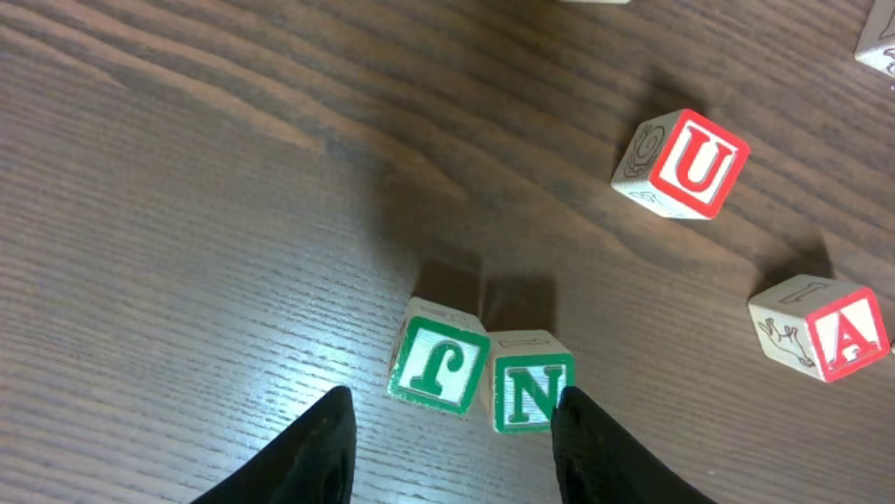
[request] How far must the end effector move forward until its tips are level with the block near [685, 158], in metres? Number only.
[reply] 0.088
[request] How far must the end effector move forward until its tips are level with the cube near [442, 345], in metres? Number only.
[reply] 0.056
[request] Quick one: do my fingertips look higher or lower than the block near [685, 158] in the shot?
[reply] Lower.
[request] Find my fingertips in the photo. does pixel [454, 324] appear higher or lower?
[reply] Higher.
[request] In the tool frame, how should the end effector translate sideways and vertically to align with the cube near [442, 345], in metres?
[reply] left: 0.002; down: 0.025
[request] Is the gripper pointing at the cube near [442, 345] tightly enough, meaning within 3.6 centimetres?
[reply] Yes.
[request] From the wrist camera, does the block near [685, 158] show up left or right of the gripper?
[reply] right
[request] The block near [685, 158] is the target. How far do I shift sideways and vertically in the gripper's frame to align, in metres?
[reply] right: 0.084; up: 0.032
